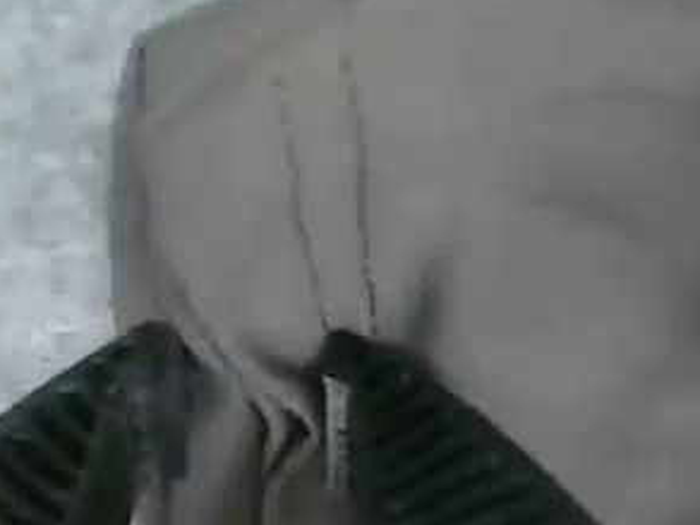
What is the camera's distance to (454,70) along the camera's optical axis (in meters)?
0.107

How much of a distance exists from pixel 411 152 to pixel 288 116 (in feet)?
0.043

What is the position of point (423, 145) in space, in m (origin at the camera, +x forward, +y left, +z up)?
(0.111, -0.007, 0.012)

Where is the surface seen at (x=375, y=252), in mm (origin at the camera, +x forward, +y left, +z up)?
(116, -3, 1)

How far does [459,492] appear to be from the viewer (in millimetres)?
100

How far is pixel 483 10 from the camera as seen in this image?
0.341 ft

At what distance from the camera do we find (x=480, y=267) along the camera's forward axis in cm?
11.9

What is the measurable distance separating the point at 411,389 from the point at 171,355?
0.084 ft

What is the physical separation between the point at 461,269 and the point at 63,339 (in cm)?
4.4

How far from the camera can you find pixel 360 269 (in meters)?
0.117

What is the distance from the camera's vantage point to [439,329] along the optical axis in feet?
0.400

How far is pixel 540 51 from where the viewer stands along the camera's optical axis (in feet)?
0.350

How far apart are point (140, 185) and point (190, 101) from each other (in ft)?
0.035

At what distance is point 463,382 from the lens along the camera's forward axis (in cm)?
12.5

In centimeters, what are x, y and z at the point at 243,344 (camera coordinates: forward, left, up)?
(11.9, 1.2, -0.9)

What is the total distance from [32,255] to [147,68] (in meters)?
0.025

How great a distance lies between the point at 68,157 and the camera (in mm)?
107
